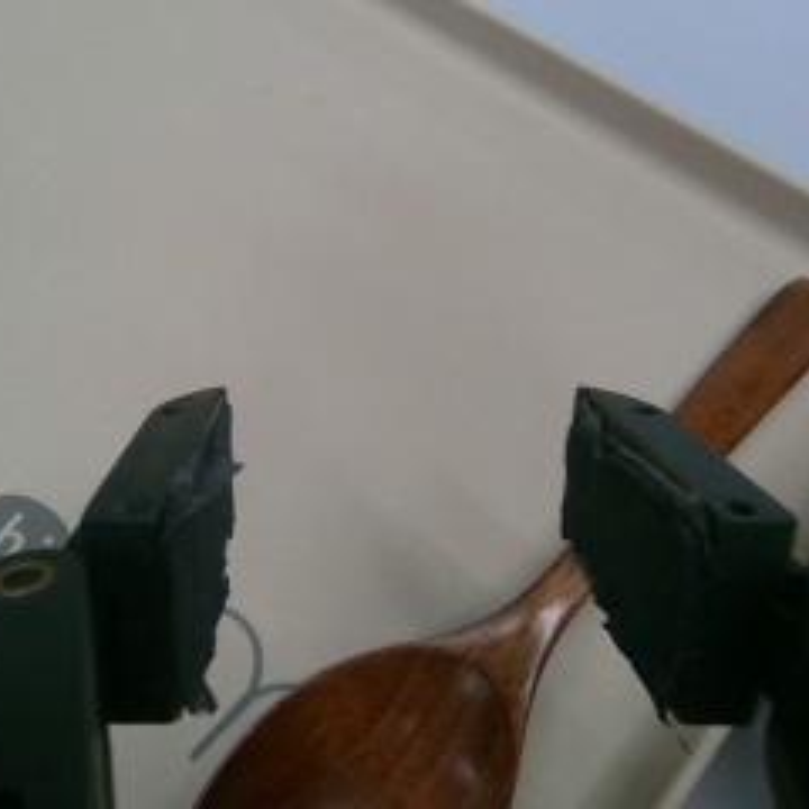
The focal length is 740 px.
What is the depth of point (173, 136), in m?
0.20
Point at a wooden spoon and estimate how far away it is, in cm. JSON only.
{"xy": [396, 733], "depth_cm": 11.7}
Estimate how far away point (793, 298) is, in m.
0.16
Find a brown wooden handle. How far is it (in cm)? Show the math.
Location: (793, 328)
Endpoints: (738, 339), (790, 387)
Span in pixels = √((790 - 738)² + (387 - 339)²) = 71 px
True span ≈ 1.5 cm
Distance = focal length × true span / span in pixels = 740 × 1.5 / 71 = 15.6 cm
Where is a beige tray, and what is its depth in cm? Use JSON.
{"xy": [11, 217], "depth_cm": 18.7}
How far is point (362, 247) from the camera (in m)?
0.18
